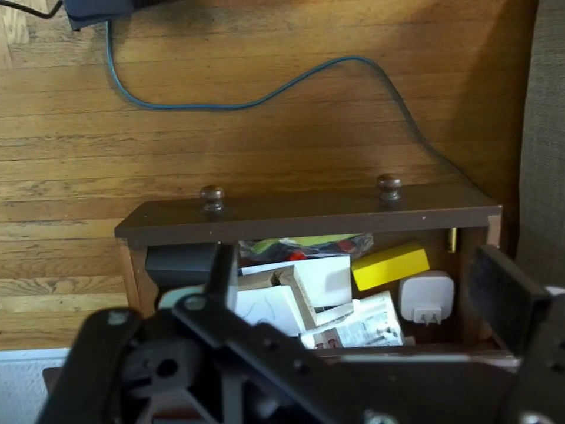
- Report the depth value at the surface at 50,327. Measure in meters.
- roughly 1.179 m
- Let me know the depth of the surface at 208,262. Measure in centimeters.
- roughly 46.2 cm
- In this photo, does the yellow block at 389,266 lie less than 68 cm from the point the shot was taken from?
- yes
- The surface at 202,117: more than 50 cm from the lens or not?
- yes
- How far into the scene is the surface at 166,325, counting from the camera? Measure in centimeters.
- roughly 11.3 cm
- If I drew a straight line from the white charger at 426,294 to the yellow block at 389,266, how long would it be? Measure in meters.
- roughly 0.060 m
